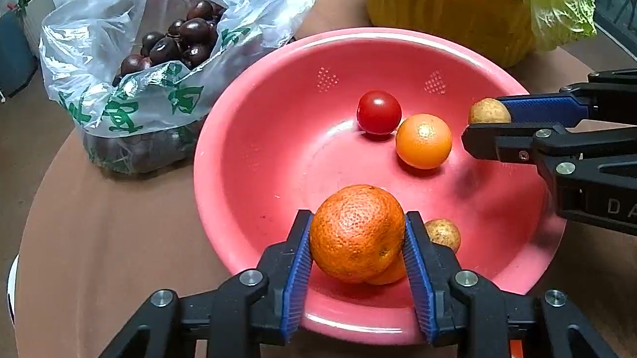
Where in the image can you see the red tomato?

<378, 112>

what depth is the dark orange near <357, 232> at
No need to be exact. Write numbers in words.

Four inches

